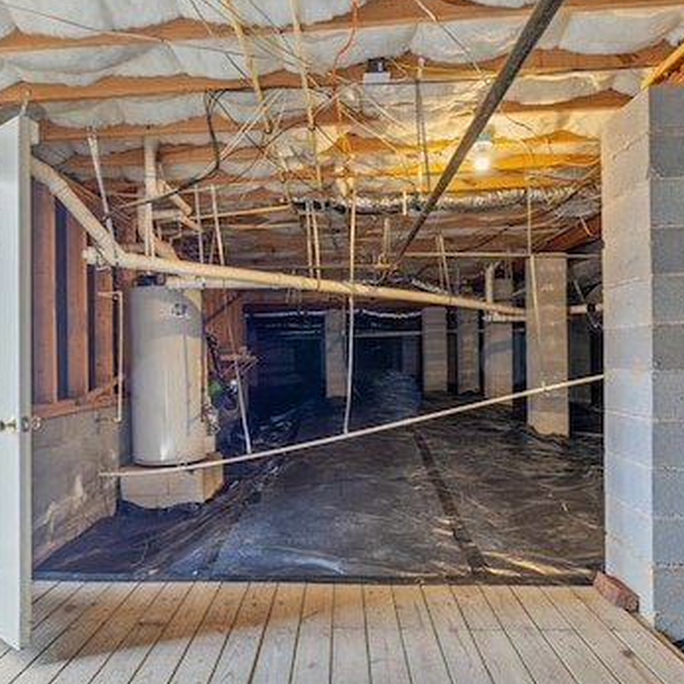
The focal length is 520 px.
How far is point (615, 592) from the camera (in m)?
2.094
